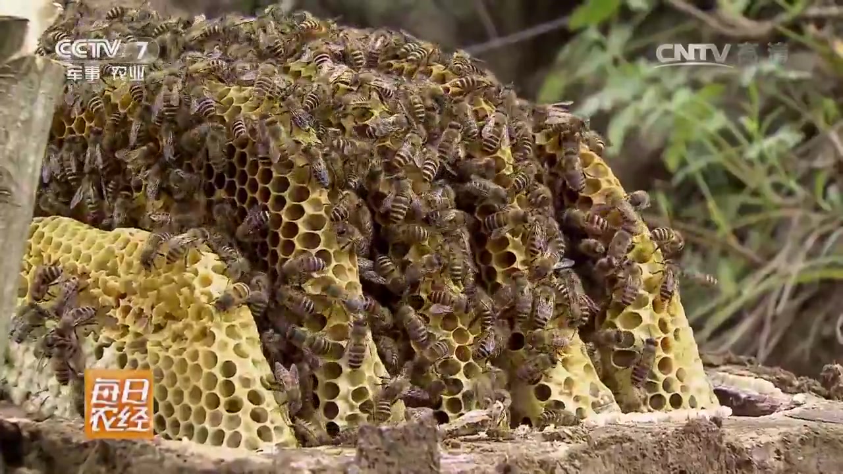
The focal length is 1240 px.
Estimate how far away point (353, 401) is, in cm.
29.8
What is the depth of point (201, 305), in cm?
28.7
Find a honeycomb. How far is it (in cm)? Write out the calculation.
Position in the image: (643, 316)
Edges: (583, 144), (676, 407)
Span in the image = √((676 − 583)² + (407 − 144)²) = 279 px
Real span ≈ 7.8 cm
Distance = focal length × real span ÷ span in the image = 1240 × 7.8 ÷ 279 = 34.7 cm
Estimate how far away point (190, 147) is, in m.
0.311
